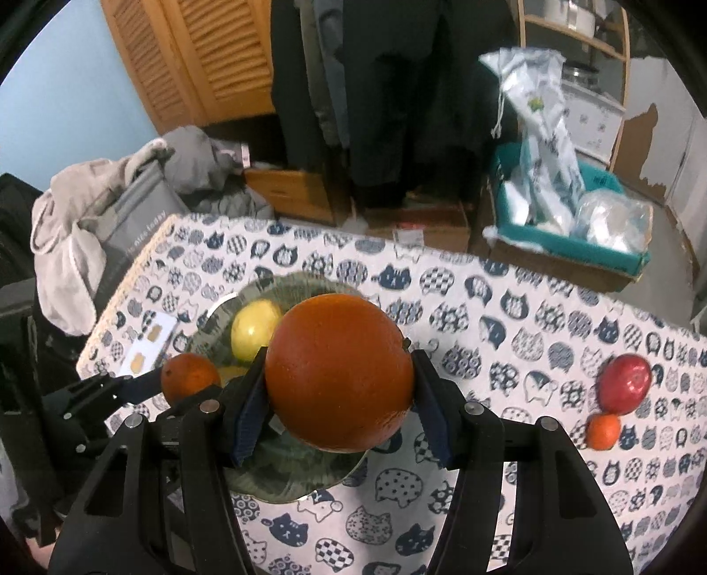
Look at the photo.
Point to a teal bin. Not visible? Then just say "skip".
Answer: [570, 243]
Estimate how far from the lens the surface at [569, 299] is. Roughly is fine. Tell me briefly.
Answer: 0.24 m.
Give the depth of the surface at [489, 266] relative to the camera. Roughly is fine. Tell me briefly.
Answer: It's about 0.29 m away.
